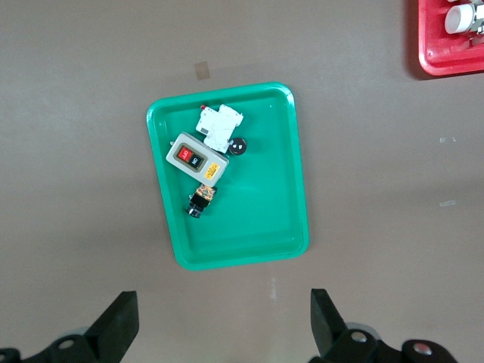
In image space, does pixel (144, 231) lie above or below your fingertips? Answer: Above.
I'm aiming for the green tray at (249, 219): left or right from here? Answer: Right.
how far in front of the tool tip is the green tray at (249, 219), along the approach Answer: 0.42 meters.
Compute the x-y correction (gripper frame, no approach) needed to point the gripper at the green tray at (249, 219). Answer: 0.02 meters to the right; 0.04 meters down.
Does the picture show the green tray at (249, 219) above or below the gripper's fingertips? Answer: Above.
